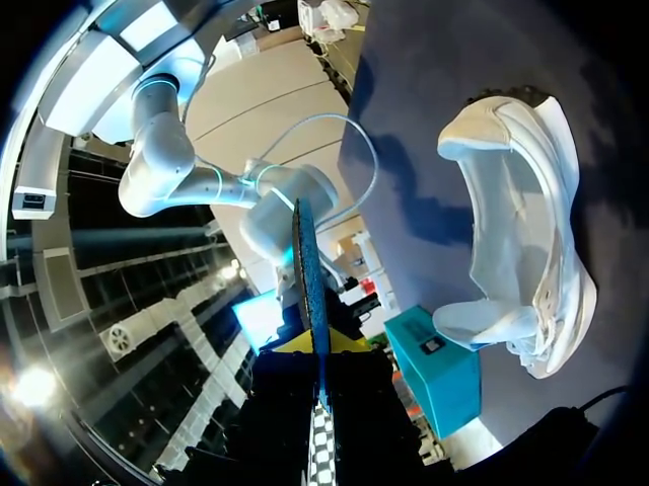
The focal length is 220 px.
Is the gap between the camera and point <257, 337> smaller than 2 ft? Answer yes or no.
No

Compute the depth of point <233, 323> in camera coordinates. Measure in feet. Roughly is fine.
Approximately 18 ft

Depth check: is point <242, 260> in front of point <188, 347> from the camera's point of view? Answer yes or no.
Yes

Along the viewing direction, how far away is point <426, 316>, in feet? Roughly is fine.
Approximately 2 ft

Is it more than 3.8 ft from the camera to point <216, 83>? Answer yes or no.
Yes

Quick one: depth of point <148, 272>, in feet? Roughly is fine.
Approximately 11 ft

